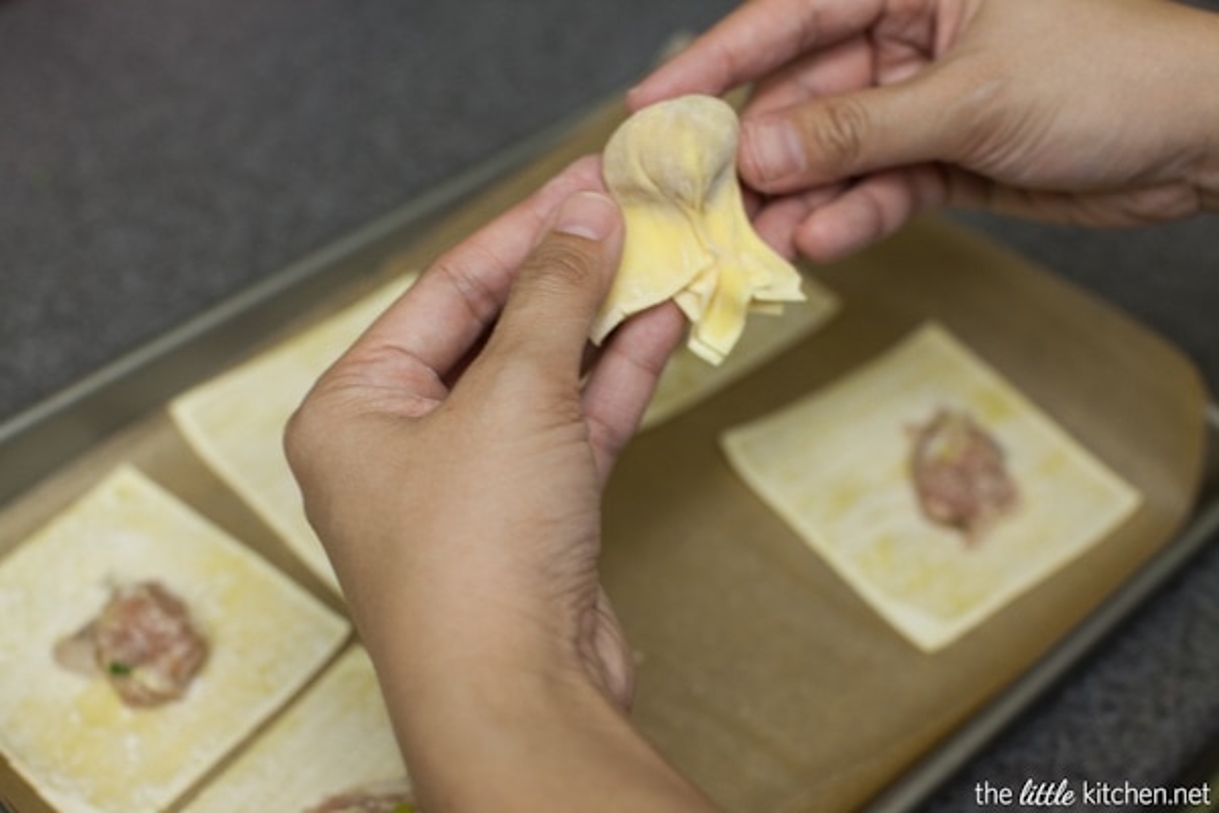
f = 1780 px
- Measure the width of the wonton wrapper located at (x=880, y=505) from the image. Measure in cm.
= 7.5
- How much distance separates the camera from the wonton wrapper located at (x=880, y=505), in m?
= 0.468
